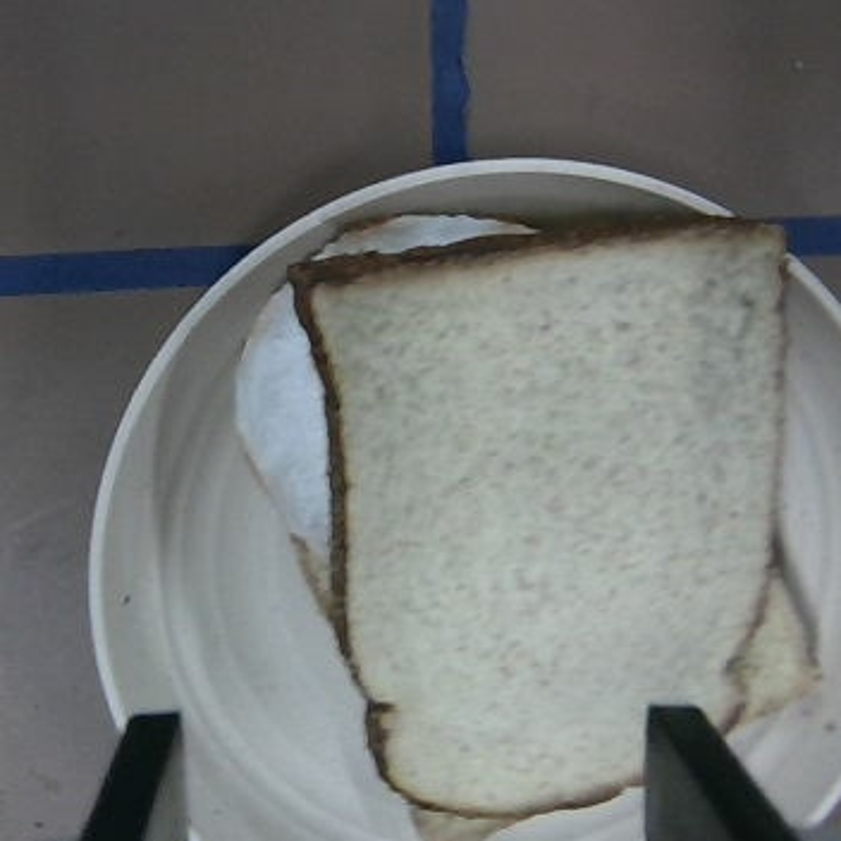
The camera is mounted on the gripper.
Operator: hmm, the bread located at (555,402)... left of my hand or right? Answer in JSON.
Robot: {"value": "right"}
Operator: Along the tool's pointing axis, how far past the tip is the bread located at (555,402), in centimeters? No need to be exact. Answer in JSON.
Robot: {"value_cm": 8}
